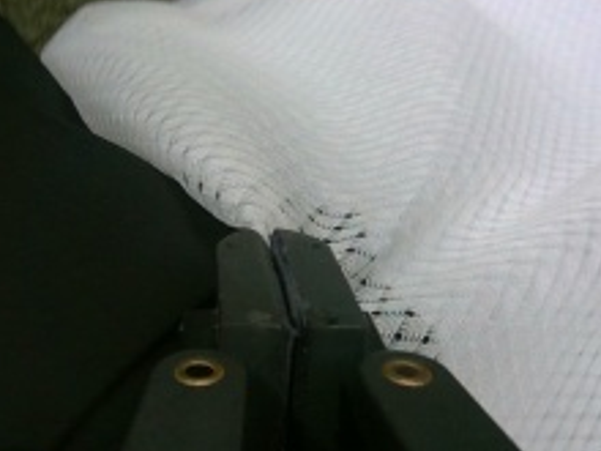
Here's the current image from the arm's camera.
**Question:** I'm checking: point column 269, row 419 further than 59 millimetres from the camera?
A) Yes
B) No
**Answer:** A)

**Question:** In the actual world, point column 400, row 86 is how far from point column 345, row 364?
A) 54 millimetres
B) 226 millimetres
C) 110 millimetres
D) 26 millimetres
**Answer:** B)

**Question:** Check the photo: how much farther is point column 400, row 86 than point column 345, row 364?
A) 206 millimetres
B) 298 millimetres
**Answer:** A)

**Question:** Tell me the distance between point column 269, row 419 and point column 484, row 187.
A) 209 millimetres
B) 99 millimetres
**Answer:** A)

